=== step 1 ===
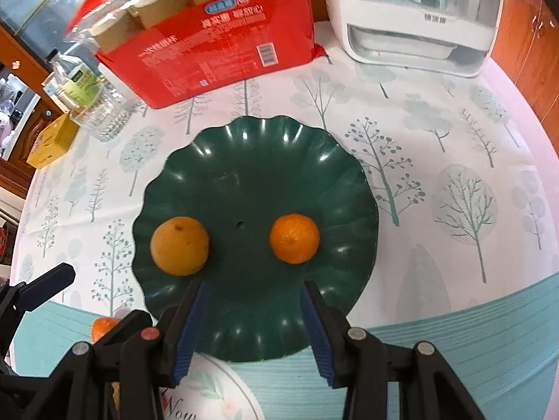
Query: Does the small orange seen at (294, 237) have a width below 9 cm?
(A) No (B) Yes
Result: (B)
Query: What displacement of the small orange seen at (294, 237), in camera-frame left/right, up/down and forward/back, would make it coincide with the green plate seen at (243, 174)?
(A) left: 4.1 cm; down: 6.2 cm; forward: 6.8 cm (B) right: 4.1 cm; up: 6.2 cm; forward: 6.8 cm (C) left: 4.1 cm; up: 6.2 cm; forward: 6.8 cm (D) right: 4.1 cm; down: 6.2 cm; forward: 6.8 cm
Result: (C)
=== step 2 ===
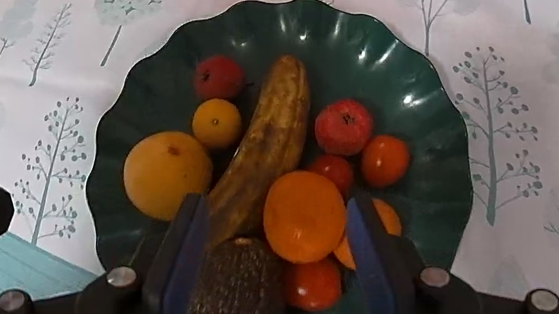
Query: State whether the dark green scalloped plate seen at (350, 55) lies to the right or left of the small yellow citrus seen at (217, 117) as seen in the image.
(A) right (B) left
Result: (A)
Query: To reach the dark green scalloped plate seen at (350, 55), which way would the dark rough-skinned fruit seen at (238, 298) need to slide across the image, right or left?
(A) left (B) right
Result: (B)
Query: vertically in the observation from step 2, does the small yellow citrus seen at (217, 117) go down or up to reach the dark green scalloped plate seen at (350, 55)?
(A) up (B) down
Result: (A)
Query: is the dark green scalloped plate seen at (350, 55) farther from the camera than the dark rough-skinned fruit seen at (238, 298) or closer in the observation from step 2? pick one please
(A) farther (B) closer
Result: (A)
